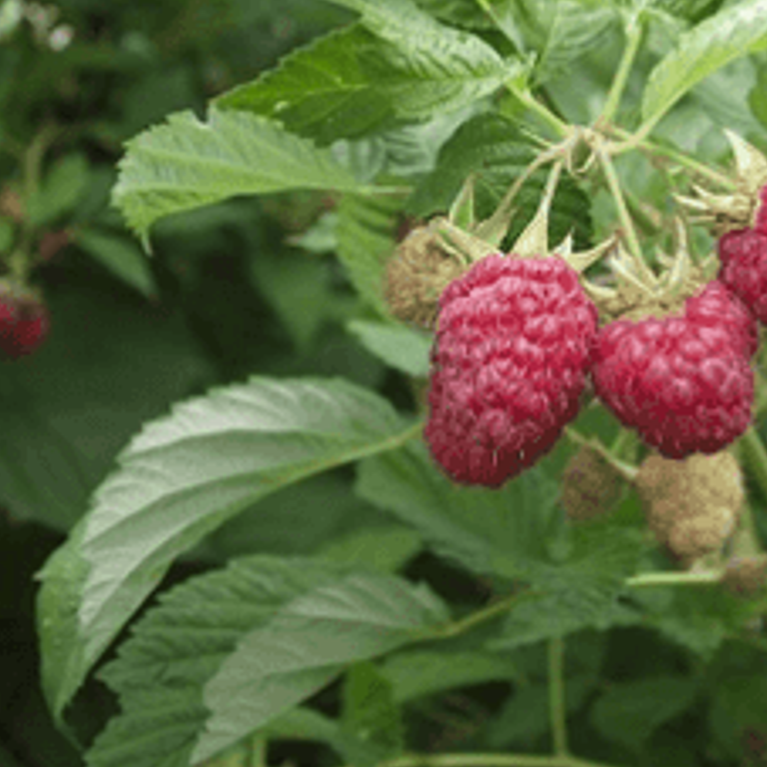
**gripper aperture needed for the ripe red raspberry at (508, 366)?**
0.016 m

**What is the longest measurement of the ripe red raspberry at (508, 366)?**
0.024 m

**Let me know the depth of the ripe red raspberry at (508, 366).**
0.211 m

